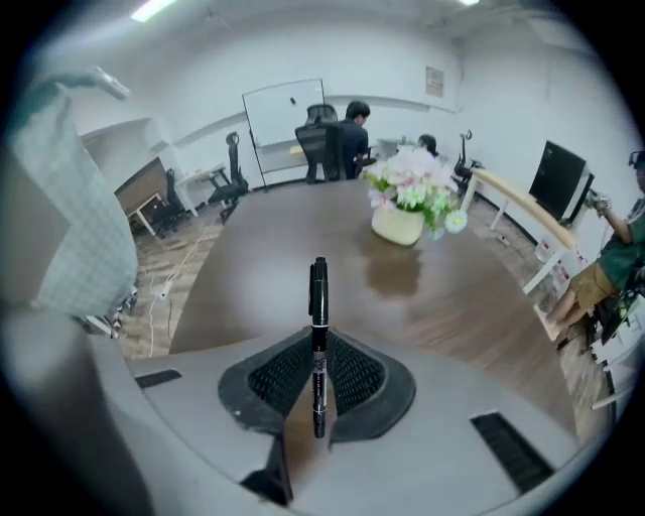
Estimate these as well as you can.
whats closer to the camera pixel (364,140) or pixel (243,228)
pixel (243,228)
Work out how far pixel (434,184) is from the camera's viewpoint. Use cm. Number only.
22.8
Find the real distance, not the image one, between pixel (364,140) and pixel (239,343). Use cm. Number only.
173.8
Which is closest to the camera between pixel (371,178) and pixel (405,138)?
pixel (371,178)
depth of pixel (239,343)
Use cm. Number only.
22.5
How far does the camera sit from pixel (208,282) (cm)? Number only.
33.2
